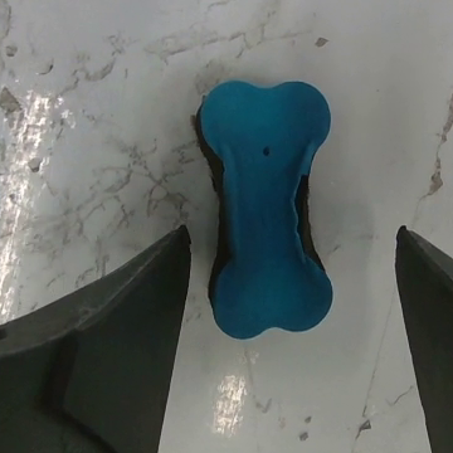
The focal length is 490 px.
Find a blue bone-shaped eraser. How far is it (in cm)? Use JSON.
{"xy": [263, 135], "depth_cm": 13.9}
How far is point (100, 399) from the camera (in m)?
0.08
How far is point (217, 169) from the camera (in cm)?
15.1
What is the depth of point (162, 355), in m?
0.12
